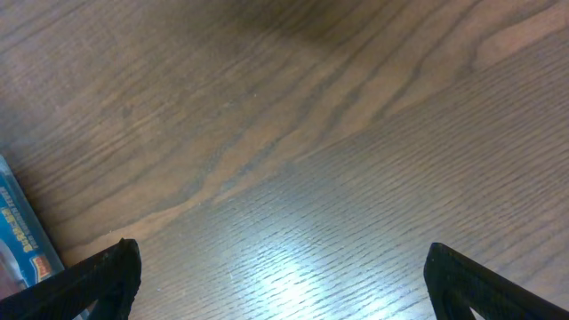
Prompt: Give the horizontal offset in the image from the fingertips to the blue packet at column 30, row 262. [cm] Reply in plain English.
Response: The lateral move that lines the hand up with the blue packet at column 30, row 262 is 20.9 cm left.

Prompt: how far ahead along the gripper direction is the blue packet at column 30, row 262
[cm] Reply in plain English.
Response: The blue packet at column 30, row 262 lies ahead of the gripper tips, along the gripper axis, by 10.7 cm.

